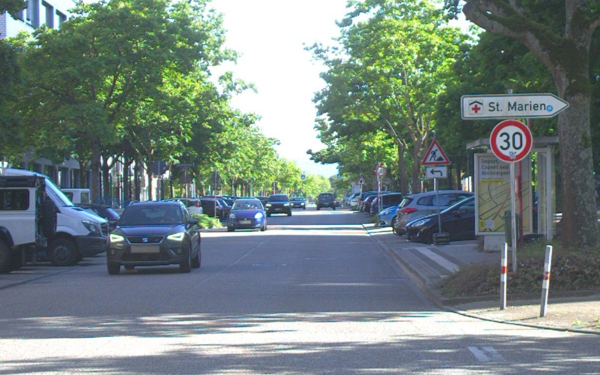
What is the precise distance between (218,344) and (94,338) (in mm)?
1713

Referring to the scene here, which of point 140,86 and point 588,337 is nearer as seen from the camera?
point 588,337

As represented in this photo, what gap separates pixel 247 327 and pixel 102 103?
5097cm

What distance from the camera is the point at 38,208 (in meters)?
36.6

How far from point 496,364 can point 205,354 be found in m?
2.95

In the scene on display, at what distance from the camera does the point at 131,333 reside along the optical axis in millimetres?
19392

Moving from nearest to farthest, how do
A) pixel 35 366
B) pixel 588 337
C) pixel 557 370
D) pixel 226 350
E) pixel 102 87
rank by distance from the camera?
pixel 557 370
pixel 35 366
pixel 226 350
pixel 588 337
pixel 102 87

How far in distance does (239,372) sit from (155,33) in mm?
53111

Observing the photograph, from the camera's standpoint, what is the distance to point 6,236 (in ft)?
113

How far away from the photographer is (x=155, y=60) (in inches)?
2604

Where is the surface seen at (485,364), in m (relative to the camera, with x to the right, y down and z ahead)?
(1.62, 1.54, 15.04)

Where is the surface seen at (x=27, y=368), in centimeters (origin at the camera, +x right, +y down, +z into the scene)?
(-242, 160, 1540)

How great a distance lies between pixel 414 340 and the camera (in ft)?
58.2

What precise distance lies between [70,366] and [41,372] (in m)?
0.50

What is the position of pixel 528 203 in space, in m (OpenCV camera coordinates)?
(5.24, 0.36, 39.39)

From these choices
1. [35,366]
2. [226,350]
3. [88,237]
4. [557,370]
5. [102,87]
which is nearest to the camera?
[557,370]

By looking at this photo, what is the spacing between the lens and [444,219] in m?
48.6

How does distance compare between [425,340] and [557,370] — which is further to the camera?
[425,340]

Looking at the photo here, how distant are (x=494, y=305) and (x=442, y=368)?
339 inches

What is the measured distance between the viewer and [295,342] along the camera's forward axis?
57.8 ft

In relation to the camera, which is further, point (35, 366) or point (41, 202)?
point (41, 202)

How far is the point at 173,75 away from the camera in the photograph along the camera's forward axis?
68929 mm

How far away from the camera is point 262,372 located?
14594 mm
